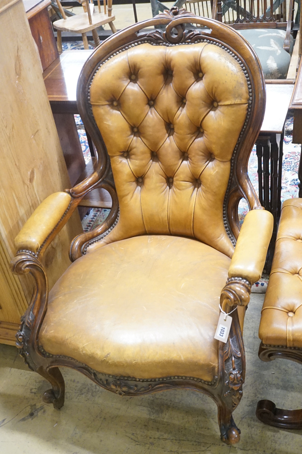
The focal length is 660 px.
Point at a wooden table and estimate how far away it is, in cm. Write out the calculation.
Position in the image: (264, 145)
Opposite edges: (45, 85), (280, 150)
Size in the image = sqrt((280 - 45)^2 + (150 - 85)^2) = 244 px
Physical size ≈ 84.4 cm
Distance from the camera = focal length * physical size / size in the image = 660 * 84.4 / 244 = 228.3 cm
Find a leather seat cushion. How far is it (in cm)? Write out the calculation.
Position in the image: (139, 308)
Opposite edges: (43, 323), (219, 295)
Size in the image = sqrt((219 - 43)^2 + (323 - 295)^2) = 178 px
Physical size ≈ 48.1 cm
Distance from the camera = focal length * physical size / size in the image = 660 * 48.1 / 178 = 178.3 cm
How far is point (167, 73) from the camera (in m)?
1.890
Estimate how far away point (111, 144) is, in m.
1.972
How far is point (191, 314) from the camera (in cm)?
173.0
